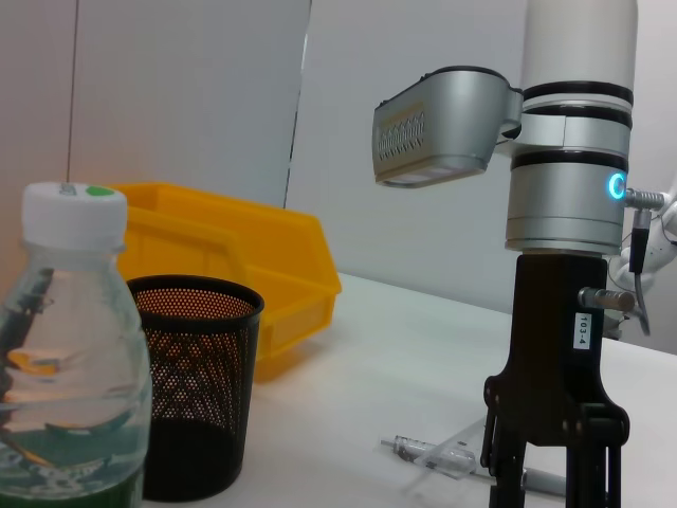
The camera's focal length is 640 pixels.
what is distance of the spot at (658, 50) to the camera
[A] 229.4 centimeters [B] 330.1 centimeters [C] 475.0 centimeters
[A]
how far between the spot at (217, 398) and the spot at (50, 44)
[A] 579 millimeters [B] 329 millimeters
[B]
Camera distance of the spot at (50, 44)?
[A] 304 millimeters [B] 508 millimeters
[B]
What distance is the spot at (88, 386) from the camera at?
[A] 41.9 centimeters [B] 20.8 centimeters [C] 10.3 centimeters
[B]
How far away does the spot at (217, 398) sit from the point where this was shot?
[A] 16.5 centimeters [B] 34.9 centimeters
[B]
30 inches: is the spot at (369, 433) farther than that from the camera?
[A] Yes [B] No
[B]
